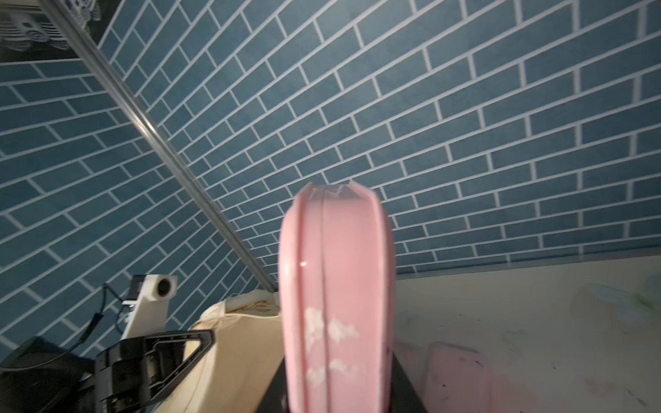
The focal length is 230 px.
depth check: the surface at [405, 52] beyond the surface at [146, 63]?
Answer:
No.
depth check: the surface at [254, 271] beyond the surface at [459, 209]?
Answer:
Yes.
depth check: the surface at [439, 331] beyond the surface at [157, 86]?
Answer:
No.
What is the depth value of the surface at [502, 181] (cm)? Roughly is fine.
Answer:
46
